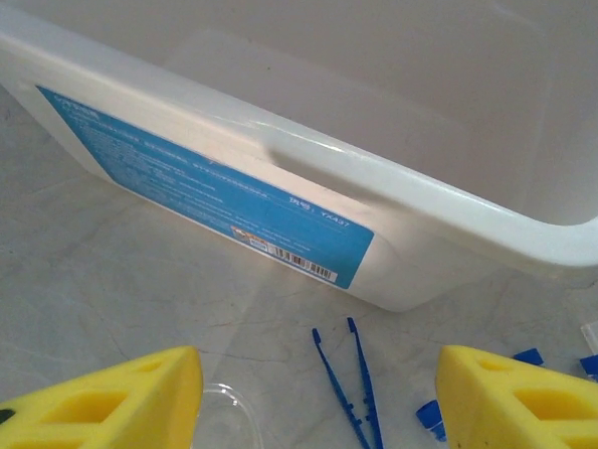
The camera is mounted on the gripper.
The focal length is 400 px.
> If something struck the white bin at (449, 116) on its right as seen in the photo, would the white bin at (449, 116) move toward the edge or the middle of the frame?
the middle
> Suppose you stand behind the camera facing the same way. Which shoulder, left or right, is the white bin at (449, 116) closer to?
right
